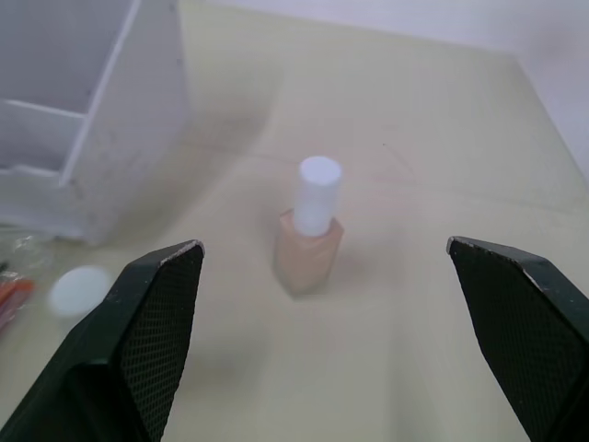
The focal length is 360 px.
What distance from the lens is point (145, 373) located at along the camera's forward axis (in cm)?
6.3

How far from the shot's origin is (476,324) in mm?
89

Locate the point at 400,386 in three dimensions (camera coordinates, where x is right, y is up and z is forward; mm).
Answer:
(64, -103, 218)

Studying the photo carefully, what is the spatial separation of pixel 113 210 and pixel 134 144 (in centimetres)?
5.6

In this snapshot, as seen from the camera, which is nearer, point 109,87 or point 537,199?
point 109,87

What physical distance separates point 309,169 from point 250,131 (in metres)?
0.219

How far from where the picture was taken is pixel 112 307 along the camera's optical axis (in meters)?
0.063

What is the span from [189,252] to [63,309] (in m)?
0.081

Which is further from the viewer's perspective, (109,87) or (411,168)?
(411,168)

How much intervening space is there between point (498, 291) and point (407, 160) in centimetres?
32.2

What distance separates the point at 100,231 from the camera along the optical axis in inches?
10.71

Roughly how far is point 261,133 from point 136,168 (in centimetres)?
14.0

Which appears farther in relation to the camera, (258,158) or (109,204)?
(258,158)

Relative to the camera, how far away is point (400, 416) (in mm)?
207

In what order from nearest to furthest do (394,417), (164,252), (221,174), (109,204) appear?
(164,252), (394,417), (109,204), (221,174)

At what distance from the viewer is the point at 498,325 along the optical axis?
3.09 inches

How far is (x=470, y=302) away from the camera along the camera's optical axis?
92mm

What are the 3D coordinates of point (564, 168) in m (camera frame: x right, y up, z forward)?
(0.305, 0.054, 0.405)

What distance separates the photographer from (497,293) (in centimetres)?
7.9

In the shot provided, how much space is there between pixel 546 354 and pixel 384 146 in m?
0.351

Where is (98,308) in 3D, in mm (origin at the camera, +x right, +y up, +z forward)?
(-34, -16, 62)

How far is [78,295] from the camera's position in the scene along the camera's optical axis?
0.141 m

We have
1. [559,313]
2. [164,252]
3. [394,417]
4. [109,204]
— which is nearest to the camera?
[559,313]
